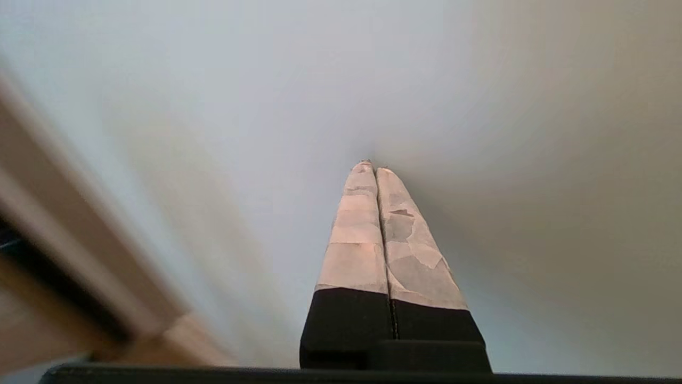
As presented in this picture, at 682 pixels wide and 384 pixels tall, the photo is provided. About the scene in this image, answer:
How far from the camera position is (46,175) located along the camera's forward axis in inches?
24.80

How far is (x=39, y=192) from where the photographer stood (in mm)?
628

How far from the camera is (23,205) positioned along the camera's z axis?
2.003 feet
